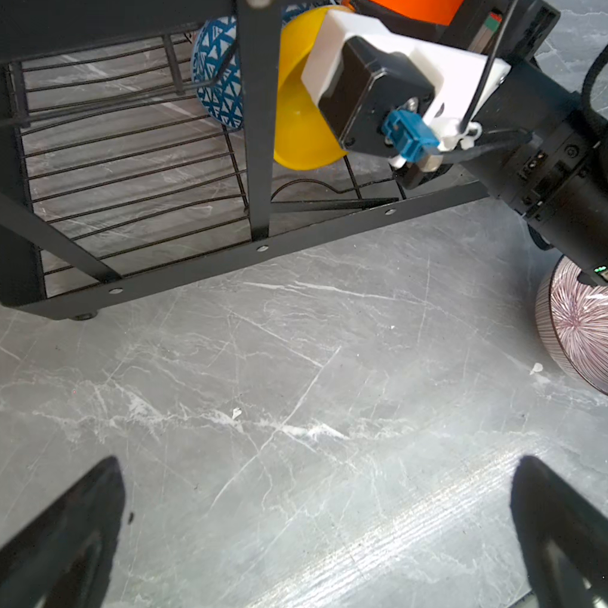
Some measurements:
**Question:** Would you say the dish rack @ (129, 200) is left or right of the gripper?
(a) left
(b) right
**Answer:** a

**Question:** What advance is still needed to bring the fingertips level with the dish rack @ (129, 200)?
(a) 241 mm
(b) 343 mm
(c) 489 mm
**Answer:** a

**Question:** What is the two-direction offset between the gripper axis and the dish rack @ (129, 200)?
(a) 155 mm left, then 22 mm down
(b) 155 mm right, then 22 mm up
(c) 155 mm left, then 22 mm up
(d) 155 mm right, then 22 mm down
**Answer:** a

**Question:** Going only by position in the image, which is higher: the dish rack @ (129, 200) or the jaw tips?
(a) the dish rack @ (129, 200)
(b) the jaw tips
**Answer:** a

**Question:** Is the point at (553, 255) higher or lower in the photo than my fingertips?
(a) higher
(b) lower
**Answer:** a

